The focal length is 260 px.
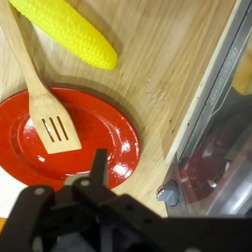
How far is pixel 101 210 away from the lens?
9.4 cm

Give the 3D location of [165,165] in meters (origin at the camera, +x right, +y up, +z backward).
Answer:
(0.077, -0.076, -0.497)

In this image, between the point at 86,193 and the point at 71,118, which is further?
the point at 71,118

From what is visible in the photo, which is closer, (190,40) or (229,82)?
(229,82)

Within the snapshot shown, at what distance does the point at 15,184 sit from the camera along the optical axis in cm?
53.9

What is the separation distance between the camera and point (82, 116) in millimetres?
411

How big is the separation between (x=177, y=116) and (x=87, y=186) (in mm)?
274

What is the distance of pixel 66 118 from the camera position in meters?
0.38

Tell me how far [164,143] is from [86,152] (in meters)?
0.15

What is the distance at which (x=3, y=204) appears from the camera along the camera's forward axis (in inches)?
23.15

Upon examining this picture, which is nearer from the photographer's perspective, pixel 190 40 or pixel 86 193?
pixel 86 193

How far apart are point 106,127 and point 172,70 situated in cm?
14.1

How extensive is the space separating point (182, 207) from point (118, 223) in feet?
0.82

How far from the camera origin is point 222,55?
0.27 meters

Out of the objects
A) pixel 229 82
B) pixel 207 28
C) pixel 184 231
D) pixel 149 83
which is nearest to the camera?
pixel 184 231

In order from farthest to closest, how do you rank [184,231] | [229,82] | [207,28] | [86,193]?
[207,28] → [229,82] → [86,193] → [184,231]

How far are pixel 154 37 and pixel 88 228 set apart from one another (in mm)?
276

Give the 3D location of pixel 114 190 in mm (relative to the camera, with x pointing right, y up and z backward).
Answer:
(-24, -138, -551)

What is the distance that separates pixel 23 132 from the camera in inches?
17.18

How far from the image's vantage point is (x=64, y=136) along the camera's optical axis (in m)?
0.40

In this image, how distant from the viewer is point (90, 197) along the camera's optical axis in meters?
0.10

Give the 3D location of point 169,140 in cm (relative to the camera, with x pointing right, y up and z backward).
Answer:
(6.6, -2.2, -38.6)

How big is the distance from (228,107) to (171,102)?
129mm
